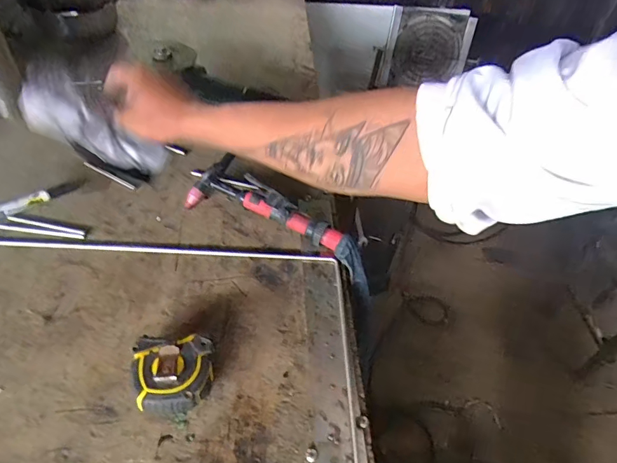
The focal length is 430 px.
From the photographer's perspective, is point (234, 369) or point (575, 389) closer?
point (234, 369)

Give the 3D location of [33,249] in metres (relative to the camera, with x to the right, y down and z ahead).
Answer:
(-0.319, 0.021, 0.497)

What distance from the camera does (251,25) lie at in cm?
92.5

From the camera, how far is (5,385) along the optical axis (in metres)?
0.390

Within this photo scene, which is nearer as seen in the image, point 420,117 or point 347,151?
point 420,117

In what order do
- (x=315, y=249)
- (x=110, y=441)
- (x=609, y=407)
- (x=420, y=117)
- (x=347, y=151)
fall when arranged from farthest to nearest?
(x=609, y=407) > (x=315, y=249) > (x=110, y=441) > (x=347, y=151) > (x=420, y=117)

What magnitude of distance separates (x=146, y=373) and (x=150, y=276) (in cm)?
13.7

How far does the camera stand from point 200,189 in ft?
1.834

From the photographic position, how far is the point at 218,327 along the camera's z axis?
45.3cm

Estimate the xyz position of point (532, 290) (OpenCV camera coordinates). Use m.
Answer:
(0.761, 0.200, 1.456)

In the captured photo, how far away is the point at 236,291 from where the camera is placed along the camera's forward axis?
0.483m

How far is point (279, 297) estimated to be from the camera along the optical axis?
48.3 centimetres

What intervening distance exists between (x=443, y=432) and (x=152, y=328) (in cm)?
97.8

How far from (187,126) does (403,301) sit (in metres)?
1.151

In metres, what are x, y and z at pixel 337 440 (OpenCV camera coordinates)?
(0.026, 0.187, 0.383)

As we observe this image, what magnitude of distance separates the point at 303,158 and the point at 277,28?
694 mm

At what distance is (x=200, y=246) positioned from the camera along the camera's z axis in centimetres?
52.6

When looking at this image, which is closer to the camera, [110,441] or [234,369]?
[110,441]

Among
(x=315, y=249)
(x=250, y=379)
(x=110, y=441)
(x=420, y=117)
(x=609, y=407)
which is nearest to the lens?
(x=420, y=117)

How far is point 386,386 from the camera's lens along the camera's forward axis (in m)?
1.187

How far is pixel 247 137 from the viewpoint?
1.263ft

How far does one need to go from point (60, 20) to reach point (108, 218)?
54.5 centimetres

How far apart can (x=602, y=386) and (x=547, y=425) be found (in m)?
0.253
